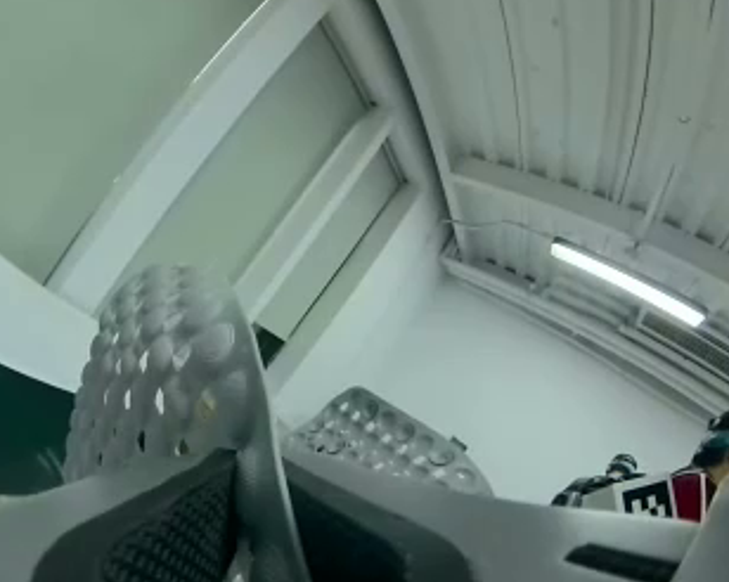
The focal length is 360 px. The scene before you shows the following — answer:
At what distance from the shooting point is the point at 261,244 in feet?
7.060

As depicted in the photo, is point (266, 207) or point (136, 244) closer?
point (136, 244)

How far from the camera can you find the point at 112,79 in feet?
3.462

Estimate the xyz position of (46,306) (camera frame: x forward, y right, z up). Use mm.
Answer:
(1018, -1209, -81)

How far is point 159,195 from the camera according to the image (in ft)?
4.353

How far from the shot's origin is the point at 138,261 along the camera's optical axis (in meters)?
1.521

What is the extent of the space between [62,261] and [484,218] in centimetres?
343.9

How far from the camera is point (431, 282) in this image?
4077 millimetres

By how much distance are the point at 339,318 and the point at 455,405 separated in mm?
1682

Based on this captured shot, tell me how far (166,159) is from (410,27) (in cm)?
158.9

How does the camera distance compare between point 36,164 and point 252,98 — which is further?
point 252,98

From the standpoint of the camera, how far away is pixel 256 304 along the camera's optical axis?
6.788ft

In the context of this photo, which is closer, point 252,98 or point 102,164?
point 102,164

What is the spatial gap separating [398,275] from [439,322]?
97.0 cm

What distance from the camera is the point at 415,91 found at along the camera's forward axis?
2252 mm

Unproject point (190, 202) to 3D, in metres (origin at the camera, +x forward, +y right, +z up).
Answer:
(1.623, -0.862, 0.458)

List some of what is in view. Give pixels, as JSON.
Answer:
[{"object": "mat", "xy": [166, 372]}]

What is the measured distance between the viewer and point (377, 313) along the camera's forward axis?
334.2 cm
